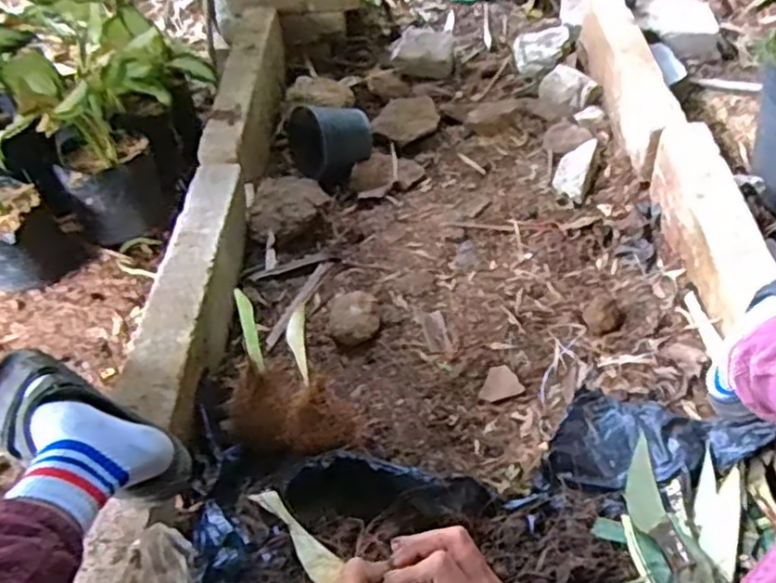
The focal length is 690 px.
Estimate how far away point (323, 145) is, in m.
1.296
